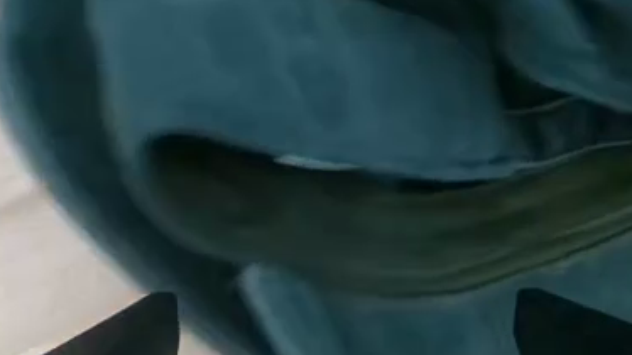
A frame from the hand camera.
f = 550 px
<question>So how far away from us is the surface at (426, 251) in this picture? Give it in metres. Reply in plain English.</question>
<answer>The surface at (426, 251) sits 0.14 m from the camera.</answer>
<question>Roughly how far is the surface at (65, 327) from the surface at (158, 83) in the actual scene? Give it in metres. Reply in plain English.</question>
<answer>Going straight from the surface at (65, 327) to the surface at (158, 83) covers 0.12 m.</answer>
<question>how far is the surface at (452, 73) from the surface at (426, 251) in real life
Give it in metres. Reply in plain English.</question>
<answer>Measured point to point, the surface at (426, 251) and the surface at (452, 73) are 0.04 m apart.</answer>
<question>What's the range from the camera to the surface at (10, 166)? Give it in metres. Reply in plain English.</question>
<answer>The picture puts the surface at (10, 166) at a depth of 0.16 m.</answer>
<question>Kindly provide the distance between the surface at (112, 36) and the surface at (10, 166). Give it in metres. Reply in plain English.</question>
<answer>The 3D distance between the surface at (112, 36) and the surface at (10, 166) comes to 0.09 m.</answer>
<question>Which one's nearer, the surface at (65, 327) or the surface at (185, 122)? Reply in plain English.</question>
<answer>Checking the surface at (65, 327) against the surface at (185, 122), the one with less depth is the surface at (185, 122).</answer>
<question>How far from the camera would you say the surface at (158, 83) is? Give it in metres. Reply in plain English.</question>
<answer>The surface at (158, 83) lies at roughly 0.09 m from the camera.</answer>
